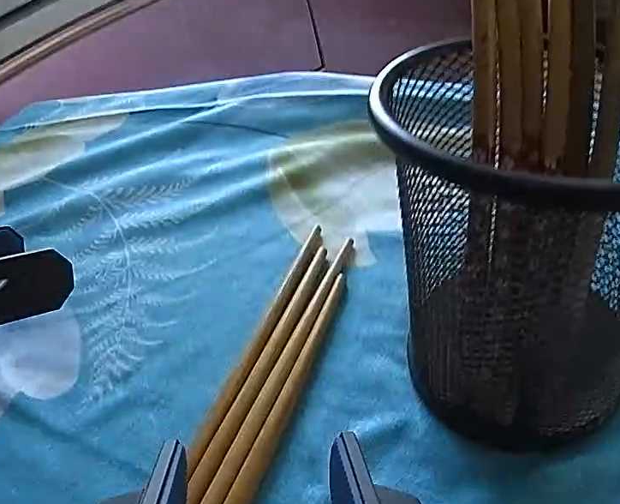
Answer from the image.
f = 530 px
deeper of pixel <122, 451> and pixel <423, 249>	pixel <122, 451>
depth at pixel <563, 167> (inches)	5.3
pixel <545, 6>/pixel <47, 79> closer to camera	pixel <545, 6>
